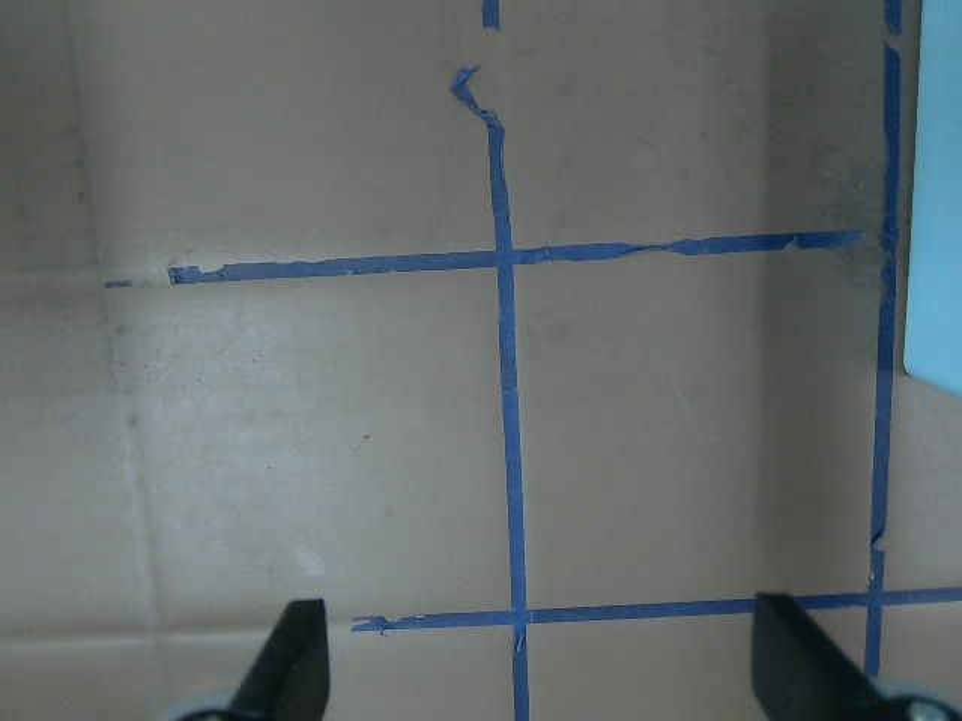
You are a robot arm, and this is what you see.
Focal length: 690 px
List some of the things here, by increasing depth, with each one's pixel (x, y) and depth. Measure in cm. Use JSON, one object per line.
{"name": "blue tape strip", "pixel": [892, 59], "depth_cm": 41.2}
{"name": "blue tape strip", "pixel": [499, 193], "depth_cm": 42.5}
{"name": "blue tape strip", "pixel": [844, 238], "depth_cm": 42.9}
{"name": "blue tape strip", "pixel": [179, 275], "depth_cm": 43.4}
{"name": "blue tape strip", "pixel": [917, 597], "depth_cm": 46.9}
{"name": "blue tape strip", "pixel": [475, 619], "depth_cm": 47.2}

